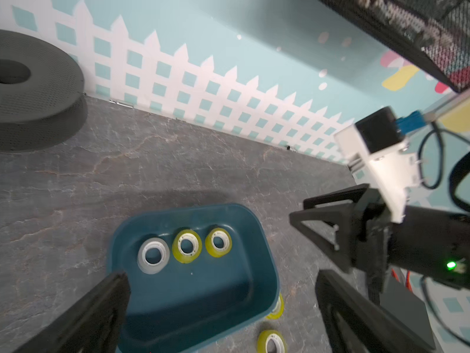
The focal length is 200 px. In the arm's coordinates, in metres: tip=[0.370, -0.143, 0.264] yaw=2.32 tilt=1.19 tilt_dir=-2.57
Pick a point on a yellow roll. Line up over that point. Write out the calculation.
Yellow roll: pixel (270, 335)
Spot straight below the gripper: (146, 321)
Error right in the picture ~ 0.195 m
Error up in the picture ~ -0.012 m
Picture right, in the arm's axes = (cos(yaw), sin(yaw)) = (cos(2.32), sin(2.32)) = (-0.681, 0.732)
Picture up, in the arm's axes = (-sin(yaw), cos(yaw)) = (-0.732, -0.681)
Move = error right * picture right + error up * picture up = 0.195 * (-0.681, 0.732) + (-0.012) * (-0.732, -0.681) = (-0.124, 0.151) m
Target = tip + move = (0.370, -0.143) + (-0.124, 0.151) = (0.246, 0.008) m
Distance to move = sqrt((-0.124)**2 + 0.151**2) = 0.195 m
Lined up before moving (within 0.02 m)? 0.195 >= 0.02, so no
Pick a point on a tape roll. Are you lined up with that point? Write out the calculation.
Tape roll: pixel (219, 233)
Spot straight below the gripper: (146, 321)
Error right in the picture ~ 0.103 m
Error up in the picture ~ 0.130 m
Picture right, in the arm's axes = (cos(yaw), sin(yaw)) = (cos(2.32), sin(2.32)) = (-0.681, 0.732)
Picture up, in the arm's axes = (-sin(yaw), cos(yaw)) = (-0.732, -0.681)
Move = error right * picture right + error up * picture up = 0.103 * (-0.681, 0.732) + 0.130 * (-0.732, -0.681) = (-0.165, -0.013) m
Target = tip + move = (0.370, -0.143) + (-0.165, -0.013) = (0.205, -0.156) m
Distance to move = sqrt((-0.165)**2 + (-0.013)**2) = 0.166 m
Lined up (within 0.02 m)? 0.166 >= 0.02, so no
